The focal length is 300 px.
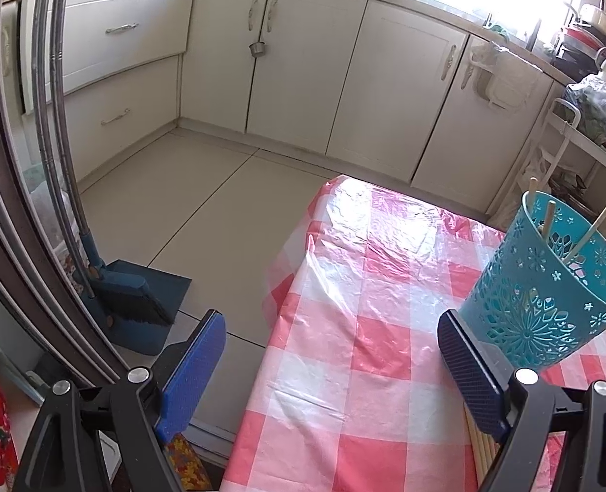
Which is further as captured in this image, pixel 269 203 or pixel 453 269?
pixel 269 203

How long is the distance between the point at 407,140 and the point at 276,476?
1.141 m

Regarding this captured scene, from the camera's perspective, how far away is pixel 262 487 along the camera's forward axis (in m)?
0.152

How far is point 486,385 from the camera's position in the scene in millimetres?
69

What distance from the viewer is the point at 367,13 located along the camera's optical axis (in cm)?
79.5

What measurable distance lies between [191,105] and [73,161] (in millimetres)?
638

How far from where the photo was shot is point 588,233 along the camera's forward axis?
18.2 cm

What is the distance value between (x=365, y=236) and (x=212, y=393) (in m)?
0.498

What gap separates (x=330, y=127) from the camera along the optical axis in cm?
113.2

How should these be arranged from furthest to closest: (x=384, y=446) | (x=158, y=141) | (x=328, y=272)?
(x=158, y=141), (x=328, y=272), (x=384, y=446)

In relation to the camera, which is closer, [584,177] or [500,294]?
[500,294]

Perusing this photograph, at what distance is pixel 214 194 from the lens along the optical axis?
1.046 meters

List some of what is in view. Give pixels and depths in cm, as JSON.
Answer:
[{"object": "pink checked tablecloth", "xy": [332, 409], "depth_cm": 20.4}, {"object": "teal cut-out cup", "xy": [554, 301], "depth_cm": 13.6}]

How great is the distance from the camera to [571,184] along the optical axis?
0.791 meters

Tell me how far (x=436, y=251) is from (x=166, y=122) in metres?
1.313

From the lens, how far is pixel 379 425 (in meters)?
0.198

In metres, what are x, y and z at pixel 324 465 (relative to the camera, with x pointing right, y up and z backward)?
(0.011, -0.154, -0.170)

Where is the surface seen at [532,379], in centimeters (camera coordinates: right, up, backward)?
(6.2, -3.9, -6.0)
